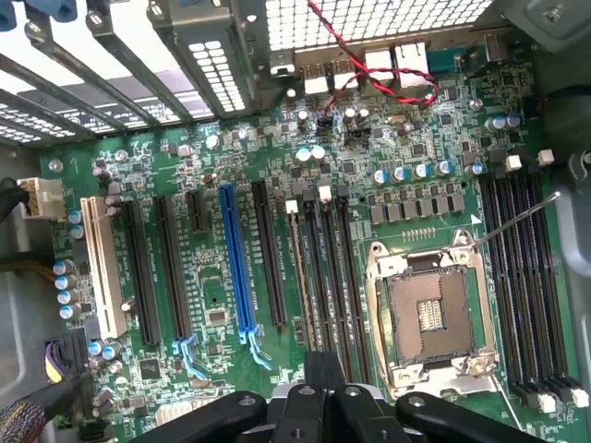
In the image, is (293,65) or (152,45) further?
(293,65)

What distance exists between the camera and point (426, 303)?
234 millimetres

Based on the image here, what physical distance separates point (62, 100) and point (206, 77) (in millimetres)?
70

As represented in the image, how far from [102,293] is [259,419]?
168 millimetres

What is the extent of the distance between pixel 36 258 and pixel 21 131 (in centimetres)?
7.6

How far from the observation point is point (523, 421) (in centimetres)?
23.6

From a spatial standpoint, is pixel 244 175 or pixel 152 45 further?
pixel 244 175

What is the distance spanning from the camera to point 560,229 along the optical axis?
0.235 meters

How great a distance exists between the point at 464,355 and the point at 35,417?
23.6cm

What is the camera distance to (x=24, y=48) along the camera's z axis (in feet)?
0.422

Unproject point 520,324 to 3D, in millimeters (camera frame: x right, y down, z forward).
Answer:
(144, 63, 230)

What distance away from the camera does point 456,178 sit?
0.234 meters

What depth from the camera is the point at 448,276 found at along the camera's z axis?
23.3 cm

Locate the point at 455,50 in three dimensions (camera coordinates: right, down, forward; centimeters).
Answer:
(9.9, -10.8, 22.2)

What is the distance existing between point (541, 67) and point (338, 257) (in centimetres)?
17.7

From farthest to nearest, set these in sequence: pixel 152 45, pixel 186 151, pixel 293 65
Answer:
1. pixel 186 151
2. pixel 293 65
3. pixel 152 45

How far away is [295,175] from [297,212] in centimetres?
2.5

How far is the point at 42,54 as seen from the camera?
133 mm

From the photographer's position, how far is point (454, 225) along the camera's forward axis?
234 mm

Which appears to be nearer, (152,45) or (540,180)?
(152,45)

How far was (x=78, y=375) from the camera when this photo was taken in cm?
21.3

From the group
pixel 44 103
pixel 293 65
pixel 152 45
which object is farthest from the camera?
pixel 293 65

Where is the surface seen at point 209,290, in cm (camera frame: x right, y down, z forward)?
(-5.5, 4.1, 23.3)
